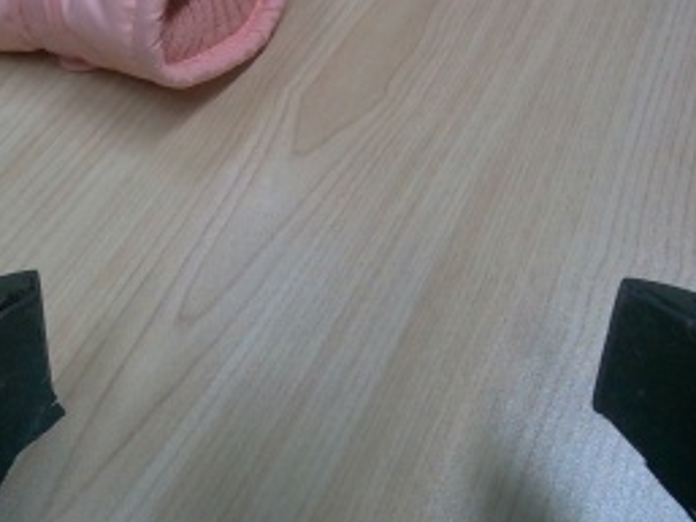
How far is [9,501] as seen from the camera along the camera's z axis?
0.364ft

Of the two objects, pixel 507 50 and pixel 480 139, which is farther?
pixel 507 50

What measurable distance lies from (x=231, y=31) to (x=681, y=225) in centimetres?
13.7

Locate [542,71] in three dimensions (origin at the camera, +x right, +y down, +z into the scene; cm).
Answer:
(5.6, -5.6, 18.4)

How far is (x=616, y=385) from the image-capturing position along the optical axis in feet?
0.31

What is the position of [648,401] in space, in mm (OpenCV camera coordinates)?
(42, 20, 88)

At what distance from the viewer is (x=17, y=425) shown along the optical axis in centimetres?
7.6

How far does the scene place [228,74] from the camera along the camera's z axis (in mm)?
188

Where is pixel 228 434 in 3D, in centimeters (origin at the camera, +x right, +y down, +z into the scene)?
(-2.5, 3.6, 12.0)

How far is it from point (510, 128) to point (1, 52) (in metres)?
0.18

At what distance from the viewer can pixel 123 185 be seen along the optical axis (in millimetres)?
161

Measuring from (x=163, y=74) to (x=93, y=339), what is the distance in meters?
0.08

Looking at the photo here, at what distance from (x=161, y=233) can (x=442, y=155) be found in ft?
0.26

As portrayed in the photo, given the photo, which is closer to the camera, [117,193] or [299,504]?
[299,504]

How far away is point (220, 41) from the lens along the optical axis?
181 millimetres

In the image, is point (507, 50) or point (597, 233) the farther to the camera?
point (507, 50)

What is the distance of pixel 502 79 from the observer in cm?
18.3

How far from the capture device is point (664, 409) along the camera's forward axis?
8.5 centimetres

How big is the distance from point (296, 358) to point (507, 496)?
0.05 metres

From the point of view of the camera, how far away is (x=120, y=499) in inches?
4.40

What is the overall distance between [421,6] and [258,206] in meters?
0.10

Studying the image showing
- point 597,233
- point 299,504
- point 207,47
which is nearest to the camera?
point 299,504

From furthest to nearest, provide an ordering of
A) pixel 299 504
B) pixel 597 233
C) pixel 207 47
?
pixel 207 47
pixel 597 233
pixel 299 504
